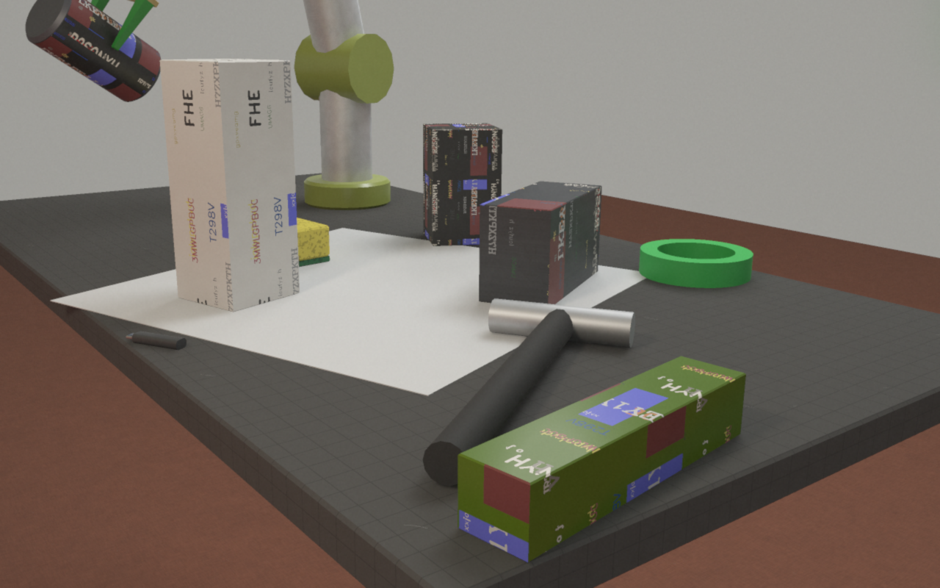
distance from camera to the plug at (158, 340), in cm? 68.9 centimetres
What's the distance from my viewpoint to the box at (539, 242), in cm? 78.1 centimetres
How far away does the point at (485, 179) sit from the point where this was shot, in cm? 102.7 centimetres
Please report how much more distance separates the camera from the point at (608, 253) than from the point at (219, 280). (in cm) 23.2 centimetres
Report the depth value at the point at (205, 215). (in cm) 77.4 centimetres
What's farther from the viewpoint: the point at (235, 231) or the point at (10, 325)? the point at (10, 325)
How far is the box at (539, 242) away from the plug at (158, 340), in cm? 31.5 centimetres
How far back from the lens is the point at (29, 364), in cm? 321.0 centimetres
